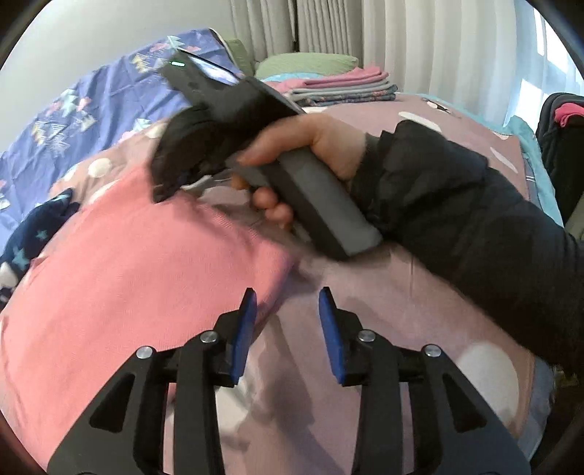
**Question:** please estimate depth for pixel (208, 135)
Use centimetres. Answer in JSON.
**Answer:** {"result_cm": 11.6}

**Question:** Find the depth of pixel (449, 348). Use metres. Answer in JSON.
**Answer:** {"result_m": 0.108}

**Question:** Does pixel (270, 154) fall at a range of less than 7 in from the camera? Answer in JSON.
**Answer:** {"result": true}

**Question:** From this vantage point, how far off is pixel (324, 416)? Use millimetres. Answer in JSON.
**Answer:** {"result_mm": 86}

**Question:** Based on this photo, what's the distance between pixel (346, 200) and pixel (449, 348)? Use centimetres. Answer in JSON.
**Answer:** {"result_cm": 12.3}

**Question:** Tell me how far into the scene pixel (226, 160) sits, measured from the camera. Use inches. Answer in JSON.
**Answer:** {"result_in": 5.7}

